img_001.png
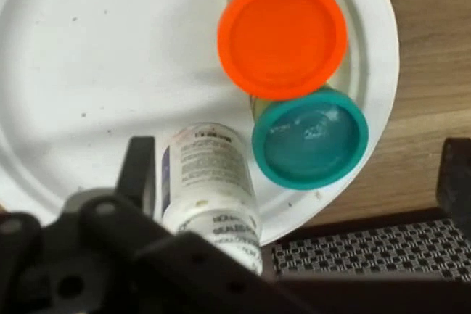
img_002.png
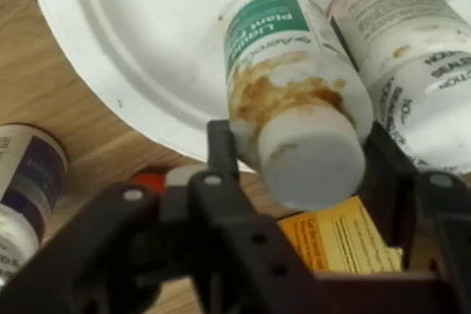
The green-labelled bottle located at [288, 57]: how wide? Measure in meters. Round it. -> 0.04 m
